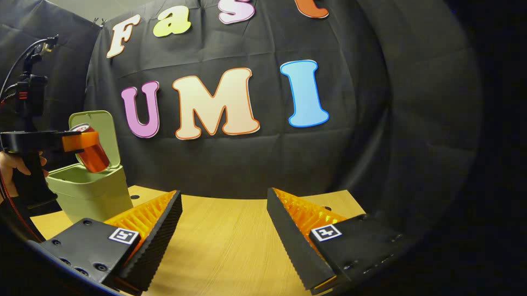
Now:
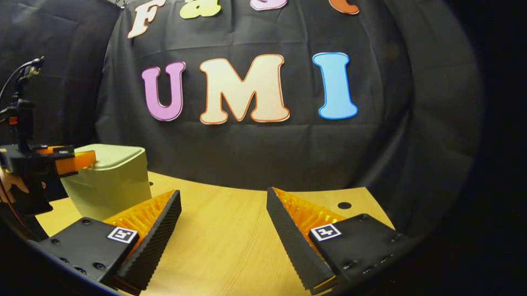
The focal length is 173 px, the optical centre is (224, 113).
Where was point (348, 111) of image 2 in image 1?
[319, 117]
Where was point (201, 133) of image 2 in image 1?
[178, 148]
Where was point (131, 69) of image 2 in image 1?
[111, 88]
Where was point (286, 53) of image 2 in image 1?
[254, 65]
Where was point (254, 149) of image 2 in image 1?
[229, 160]
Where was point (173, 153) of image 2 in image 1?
[155, 168]
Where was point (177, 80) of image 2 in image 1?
[152, 98]
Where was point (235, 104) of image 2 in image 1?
[207, 119]
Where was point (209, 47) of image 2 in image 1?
[180, 65]
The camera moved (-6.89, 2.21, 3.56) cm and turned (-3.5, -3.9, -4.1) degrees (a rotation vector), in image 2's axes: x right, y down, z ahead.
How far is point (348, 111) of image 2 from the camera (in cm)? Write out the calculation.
Same point in image 1: (319, 117)
Lens distortion: too large to triangulate
Depth by eye ~ 57.3 cm
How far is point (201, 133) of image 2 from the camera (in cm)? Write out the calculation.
Same point in image 1: (178, 148)
Lens distortion: too large to triangulate
Depth by eye ~ 77.6 cm
